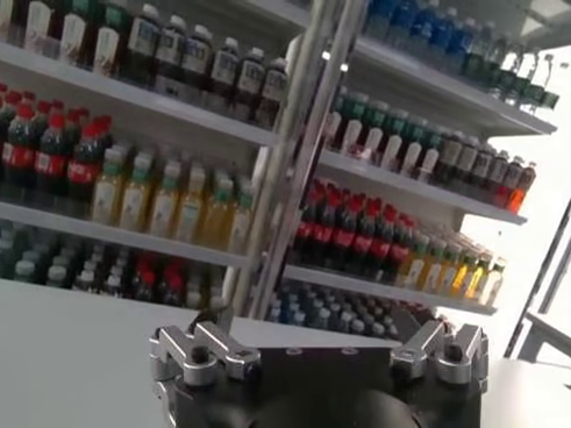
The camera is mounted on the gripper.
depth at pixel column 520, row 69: 1.32 meters
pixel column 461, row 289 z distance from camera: 1.35 meters
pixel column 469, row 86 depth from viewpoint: 1.23 meters
